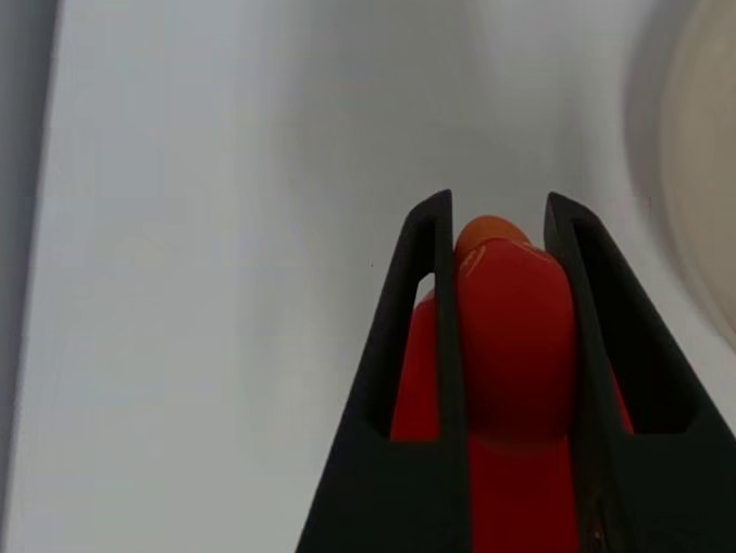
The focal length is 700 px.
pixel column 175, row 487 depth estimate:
27.1cm
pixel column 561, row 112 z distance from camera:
25.9cm
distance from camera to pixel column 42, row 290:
30.3cm
